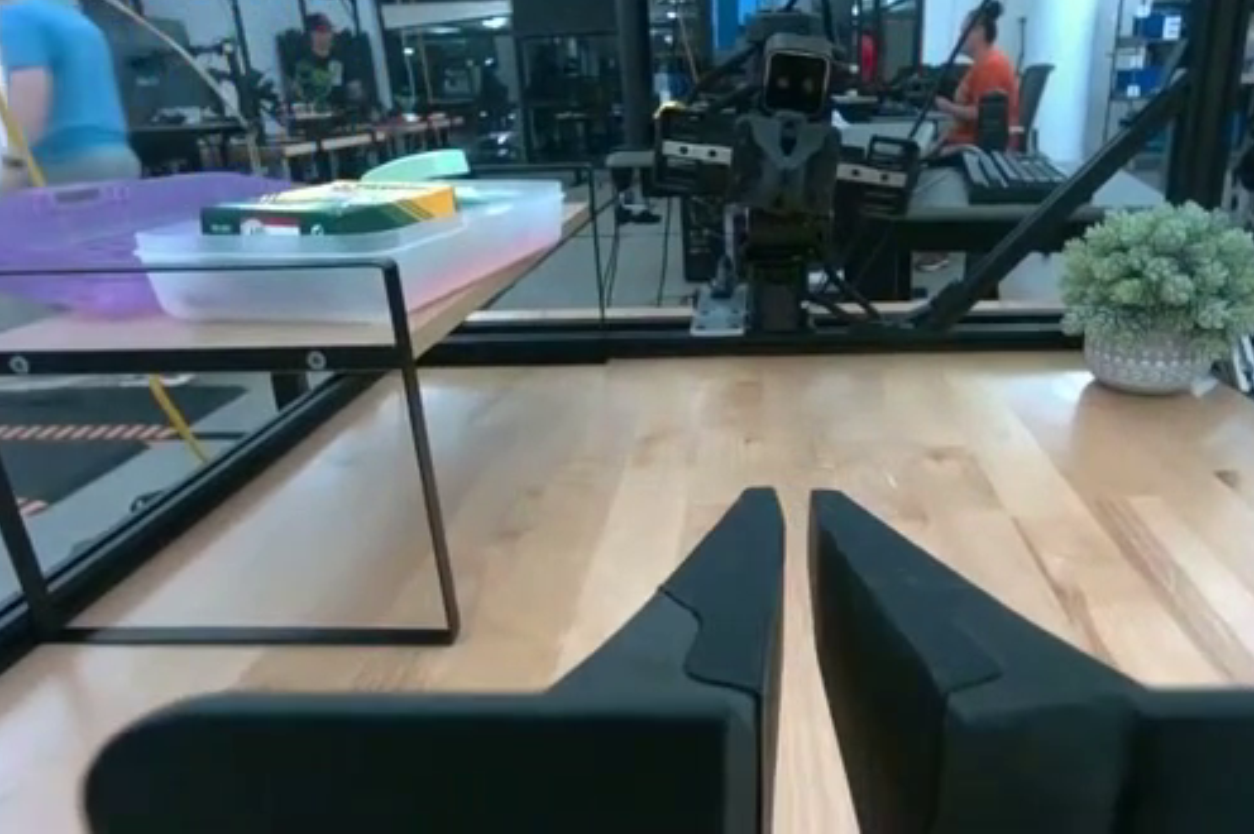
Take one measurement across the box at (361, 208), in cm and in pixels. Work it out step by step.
Real size ≈ 11.8 cm
Endpoints: (206, 208), (456, 208)
Apparent size = 456 - 206 = 250 px
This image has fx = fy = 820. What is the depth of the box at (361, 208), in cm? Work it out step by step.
Distance from the camera = focal length · real size / apparent size = 820 · 11.8 / 250 = 38.7 cm
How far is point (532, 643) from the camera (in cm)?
36.3
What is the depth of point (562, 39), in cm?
403.3
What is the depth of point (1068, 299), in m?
0.629
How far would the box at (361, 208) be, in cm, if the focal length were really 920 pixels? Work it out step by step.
Distance from the camera = focal length · real size / apparent size = 920 · 11.8 / 250 = 43.4 cm
